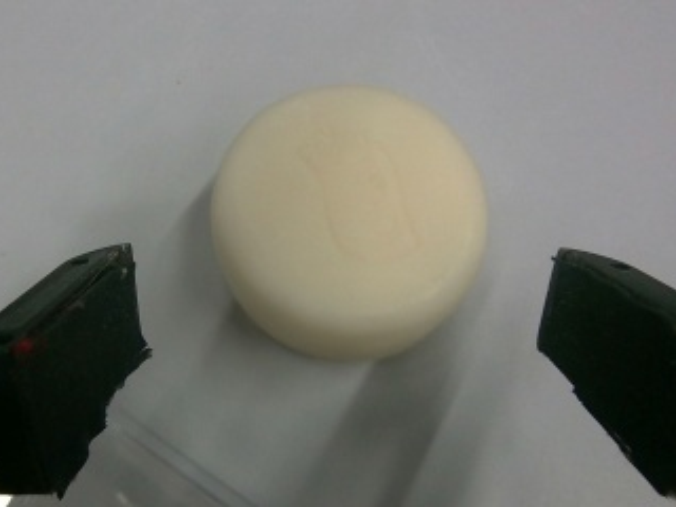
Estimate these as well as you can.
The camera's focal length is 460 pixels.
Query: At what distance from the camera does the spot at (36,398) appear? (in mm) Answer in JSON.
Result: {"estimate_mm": 59}
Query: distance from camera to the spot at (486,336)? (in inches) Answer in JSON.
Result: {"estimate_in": 5.5}
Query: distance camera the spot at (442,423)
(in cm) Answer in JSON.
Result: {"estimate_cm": 12.8}
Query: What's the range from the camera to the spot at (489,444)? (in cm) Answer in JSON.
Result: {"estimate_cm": 12.8}
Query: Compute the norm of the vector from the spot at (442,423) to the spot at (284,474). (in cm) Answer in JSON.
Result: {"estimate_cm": 4.5}
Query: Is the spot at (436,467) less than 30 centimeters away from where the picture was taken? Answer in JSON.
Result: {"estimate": true}
